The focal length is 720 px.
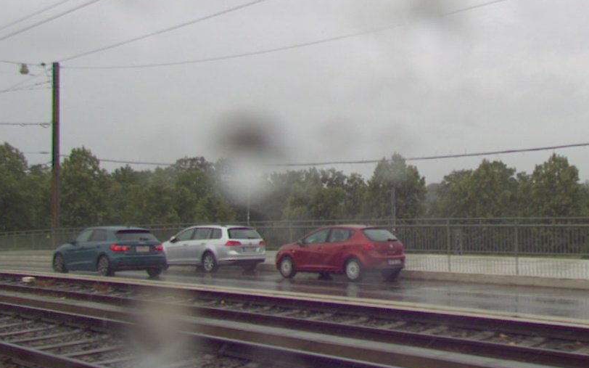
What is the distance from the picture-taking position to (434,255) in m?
24.1

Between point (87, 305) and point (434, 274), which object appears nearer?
point (87, 305)

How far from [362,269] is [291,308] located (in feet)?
23.3

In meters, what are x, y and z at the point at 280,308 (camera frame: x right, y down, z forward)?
(-0.20, 1.87, 11.21)

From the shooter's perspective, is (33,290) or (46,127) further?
(46,127)

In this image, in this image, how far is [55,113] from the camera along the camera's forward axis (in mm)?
46246

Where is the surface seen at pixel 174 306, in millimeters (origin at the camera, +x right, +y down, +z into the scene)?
(-2000, 2019, 12470)

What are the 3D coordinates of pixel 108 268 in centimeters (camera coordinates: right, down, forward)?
(-494, 221, 1999)

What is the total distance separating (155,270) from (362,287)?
5.45m

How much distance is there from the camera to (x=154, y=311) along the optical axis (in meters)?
11.0

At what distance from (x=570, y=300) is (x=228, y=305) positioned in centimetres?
842

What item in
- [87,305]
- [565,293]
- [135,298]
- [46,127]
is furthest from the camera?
[46,127]

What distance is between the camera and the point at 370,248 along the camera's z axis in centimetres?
1817

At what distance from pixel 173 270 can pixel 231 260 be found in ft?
9.02

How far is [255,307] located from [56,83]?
38.3 m

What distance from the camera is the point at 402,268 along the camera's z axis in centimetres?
1870

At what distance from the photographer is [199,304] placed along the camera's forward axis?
1249cm

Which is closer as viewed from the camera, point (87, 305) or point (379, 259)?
point (87, 305)

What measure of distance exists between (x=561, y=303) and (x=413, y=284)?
169 inches

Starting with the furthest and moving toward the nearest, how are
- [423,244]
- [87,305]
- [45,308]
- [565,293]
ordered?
[423,244] > [565,293] > [87,305] > [45,308]

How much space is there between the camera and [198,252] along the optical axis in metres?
23.0

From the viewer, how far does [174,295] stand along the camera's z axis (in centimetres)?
1324

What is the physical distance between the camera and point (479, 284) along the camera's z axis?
58.2ft
